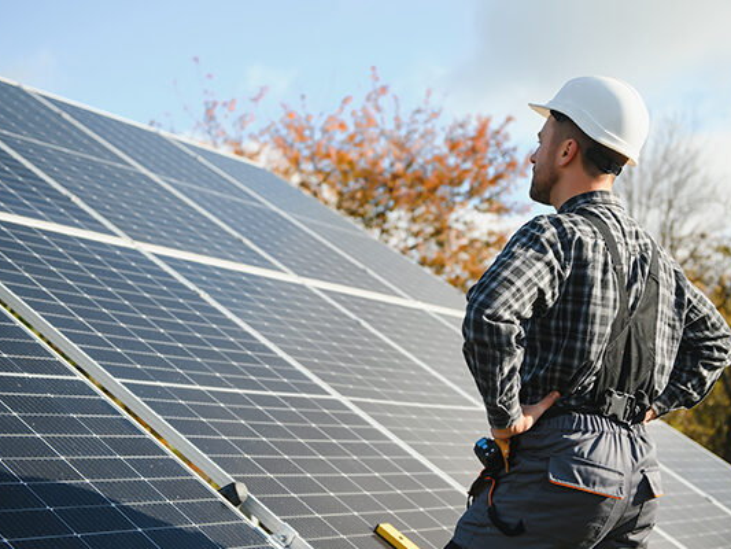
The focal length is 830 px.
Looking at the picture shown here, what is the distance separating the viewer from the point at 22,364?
4.09 m

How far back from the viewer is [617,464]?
3.20m

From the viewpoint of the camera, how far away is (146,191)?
26.9 feet

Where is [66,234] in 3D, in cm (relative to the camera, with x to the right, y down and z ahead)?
(-223, -30, 618)

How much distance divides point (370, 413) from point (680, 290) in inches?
107

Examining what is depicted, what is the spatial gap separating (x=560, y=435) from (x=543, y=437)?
6 cm

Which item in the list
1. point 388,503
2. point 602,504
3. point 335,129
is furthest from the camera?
point 335,129

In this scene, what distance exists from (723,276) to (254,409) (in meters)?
26.7

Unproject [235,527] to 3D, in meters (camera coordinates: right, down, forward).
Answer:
(-0.59, 1.15, 3.76)

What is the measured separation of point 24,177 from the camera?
6812mm

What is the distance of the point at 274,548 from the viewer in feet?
12.3

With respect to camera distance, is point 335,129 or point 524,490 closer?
point 524,490

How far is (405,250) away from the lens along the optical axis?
2865 centimetres

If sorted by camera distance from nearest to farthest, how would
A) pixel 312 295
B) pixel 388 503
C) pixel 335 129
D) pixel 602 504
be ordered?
pixel 602 504 < pixel 388 503 < pixel 312 295 < pixel 335 129

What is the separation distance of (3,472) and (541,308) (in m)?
2.19

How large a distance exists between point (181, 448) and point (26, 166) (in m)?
3.89

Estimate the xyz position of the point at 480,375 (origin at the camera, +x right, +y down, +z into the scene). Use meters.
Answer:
(0.42, 0.37, 3.03)

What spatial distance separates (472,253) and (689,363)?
25297mm

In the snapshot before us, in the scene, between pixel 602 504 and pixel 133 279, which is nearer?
pixel 602 504

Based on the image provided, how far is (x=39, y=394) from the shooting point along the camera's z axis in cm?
390

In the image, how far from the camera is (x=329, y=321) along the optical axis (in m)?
7.23

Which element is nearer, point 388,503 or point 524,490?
point 524,490

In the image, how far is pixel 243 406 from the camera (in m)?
5.05
